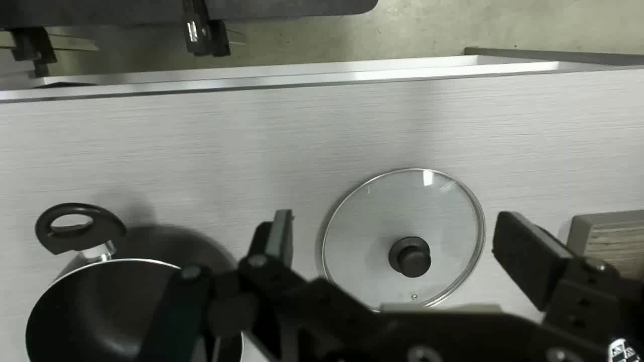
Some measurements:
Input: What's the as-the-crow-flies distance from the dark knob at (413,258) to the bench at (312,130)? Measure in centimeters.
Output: 22.0
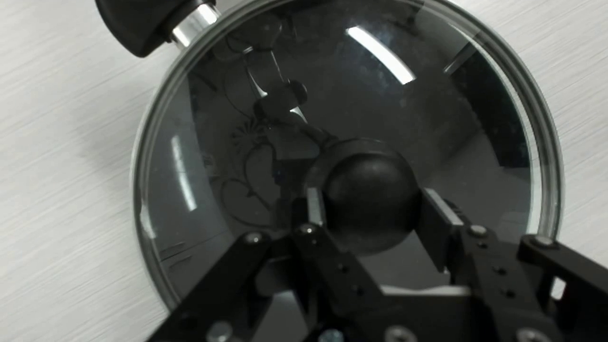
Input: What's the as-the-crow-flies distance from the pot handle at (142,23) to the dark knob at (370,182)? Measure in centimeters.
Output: 16.2
